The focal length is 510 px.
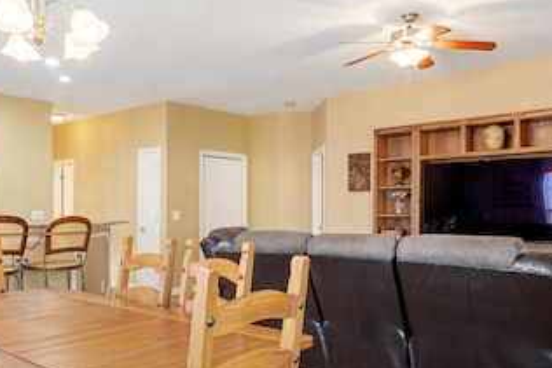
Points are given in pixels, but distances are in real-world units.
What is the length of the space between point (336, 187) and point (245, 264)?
4.63 meters

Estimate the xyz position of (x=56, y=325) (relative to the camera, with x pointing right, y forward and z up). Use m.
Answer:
(-0.83, 1.89, -0.53)

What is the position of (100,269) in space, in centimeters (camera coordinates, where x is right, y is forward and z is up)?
(-177, 506, -86)

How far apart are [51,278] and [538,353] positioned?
4119mm

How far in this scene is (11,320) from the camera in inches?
77.4

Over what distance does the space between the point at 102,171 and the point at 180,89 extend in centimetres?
241

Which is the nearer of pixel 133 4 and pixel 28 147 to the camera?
pixel 133 4

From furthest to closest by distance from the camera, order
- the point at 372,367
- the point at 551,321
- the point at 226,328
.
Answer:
the point at 372,367
the point at 551,321
the point at 226,328

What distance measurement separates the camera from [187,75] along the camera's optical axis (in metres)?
5.69

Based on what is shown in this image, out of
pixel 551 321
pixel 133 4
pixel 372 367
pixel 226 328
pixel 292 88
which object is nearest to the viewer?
pixel 226 328

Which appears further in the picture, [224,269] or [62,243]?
[62,243]

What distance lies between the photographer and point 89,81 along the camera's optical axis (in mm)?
5849

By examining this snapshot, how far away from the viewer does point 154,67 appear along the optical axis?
5.31 metres

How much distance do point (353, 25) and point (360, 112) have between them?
2360 mm

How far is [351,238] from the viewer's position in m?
2.96

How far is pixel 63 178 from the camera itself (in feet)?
30.3

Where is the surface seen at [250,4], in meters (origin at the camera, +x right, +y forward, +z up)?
(-0.19, 3.72, 1.30)

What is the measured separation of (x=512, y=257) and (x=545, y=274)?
0.51 ft

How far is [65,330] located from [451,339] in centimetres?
195

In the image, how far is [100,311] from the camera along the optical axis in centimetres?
217

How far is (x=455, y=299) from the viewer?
264 cm

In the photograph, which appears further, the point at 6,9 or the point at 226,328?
the point at 6,9

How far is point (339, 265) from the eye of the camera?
294cm
